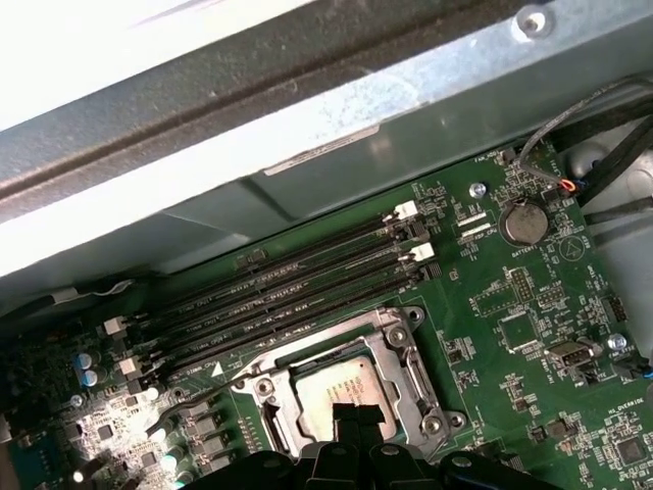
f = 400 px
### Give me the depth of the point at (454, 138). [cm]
15.2cm.

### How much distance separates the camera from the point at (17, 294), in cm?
14.0cm.

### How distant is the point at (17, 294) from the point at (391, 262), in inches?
6.0in.

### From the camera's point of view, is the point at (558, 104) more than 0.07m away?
Yep.

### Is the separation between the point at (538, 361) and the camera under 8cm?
Nope.

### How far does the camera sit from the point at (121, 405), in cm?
20.5cm.

